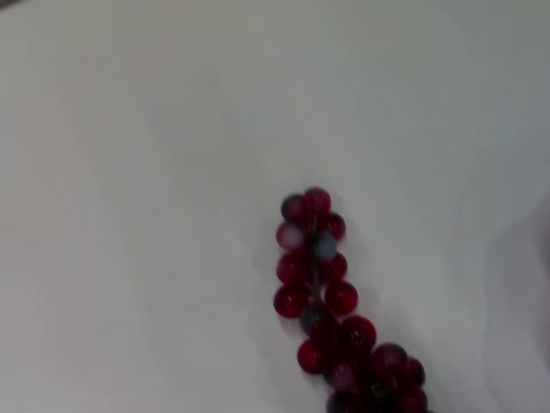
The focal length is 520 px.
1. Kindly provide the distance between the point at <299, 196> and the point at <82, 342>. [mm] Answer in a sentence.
The distance from the point at <299, 196> to the point at <82, 342> is 150 mm.
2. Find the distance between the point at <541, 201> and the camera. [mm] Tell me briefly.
The point at <541, 201> sits 307 mm from the camera.
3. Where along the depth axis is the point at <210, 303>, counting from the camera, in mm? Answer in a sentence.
The point at <210, 303> lies at roughly 304 mm from the camera.
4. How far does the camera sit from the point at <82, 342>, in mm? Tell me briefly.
The camera depth at the point at <82, 342> is 304 mm.
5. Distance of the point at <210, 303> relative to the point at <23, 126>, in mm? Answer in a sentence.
As the crow flies, the point at <23, 126> to the point at <210, 303> is 192 mm.
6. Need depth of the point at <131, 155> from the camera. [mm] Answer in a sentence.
Judging by eye, the point at <131, 155> is 353 mm from the camera.
